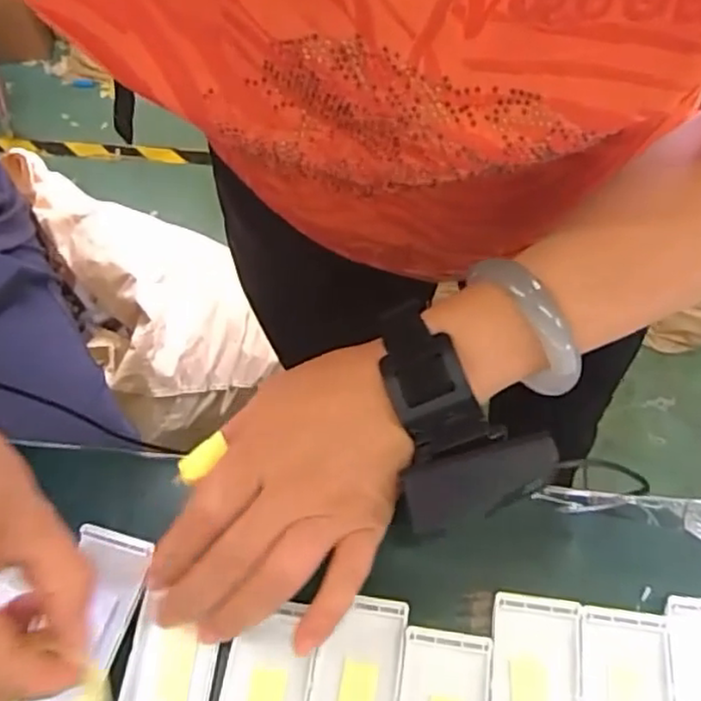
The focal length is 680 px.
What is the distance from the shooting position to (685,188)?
0.892 feet

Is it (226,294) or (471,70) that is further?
(226,294)

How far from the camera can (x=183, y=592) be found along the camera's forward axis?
29.5 centimetres

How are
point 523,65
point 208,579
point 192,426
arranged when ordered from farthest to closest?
point 192,426
point 208,579
point 523,65

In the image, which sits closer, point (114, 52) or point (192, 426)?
point (114, 52)

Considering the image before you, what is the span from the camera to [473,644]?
0.306 m

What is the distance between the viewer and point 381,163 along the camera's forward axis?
26.6 cm

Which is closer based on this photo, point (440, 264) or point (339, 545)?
point (339, 545)

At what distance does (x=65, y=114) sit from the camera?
61.83 inches

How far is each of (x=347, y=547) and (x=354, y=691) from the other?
0.070 m

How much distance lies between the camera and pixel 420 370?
30.2 cm

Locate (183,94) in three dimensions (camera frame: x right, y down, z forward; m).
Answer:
(-0.061, -0.094, 0.251)

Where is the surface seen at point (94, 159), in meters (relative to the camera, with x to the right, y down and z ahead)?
(-0.563, -0.422, 1.515)

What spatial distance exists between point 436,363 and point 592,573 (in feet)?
0.434

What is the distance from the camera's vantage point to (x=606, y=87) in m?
0.207

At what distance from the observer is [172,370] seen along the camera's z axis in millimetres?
791

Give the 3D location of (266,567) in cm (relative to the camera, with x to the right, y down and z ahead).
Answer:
(-3.5, 9.0, 28.5)

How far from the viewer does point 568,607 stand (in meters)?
0.310

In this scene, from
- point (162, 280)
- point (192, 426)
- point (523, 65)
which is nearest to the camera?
point (523, 65)

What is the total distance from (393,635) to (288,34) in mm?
255

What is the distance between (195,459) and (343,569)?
0.088 metres

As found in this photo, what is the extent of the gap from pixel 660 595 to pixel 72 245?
0.690 metres

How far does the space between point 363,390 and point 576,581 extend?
5.54 inches
